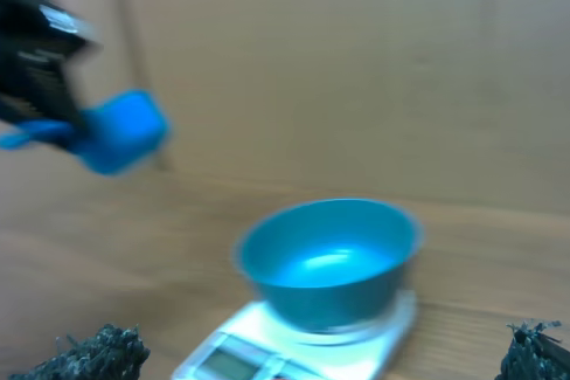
[request] Counting everything to the gripper's right as seen by the camera, is the blue scoop at column 130, row 128 one of the things counted?
[reply] no
[request] Would the left arm have the shorter reach to the blue scoop at column 130, row 128, if arms stood at the photo's left and right edges?
[reply] yes
